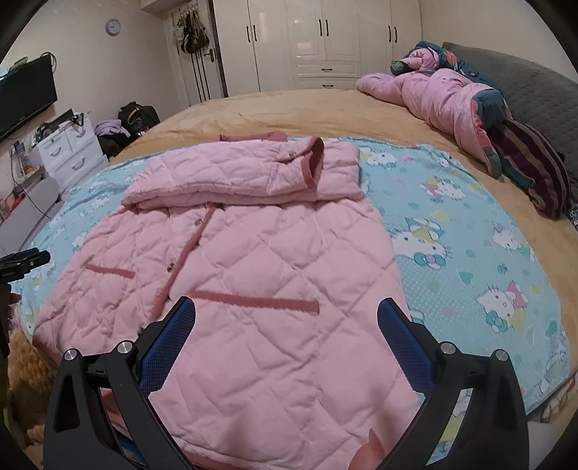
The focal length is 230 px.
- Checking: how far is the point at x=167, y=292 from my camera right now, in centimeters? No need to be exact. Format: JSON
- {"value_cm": 24}
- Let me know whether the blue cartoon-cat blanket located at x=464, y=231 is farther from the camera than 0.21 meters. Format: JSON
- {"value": true}
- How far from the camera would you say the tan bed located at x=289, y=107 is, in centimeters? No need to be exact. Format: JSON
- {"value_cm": 101}
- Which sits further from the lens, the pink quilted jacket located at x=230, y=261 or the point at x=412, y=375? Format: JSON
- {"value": "pink quilted jacket located at x=230, y=261"}
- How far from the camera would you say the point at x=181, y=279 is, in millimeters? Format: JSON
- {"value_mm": 254}
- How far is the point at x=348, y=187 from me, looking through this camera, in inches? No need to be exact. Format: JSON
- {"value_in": 14}
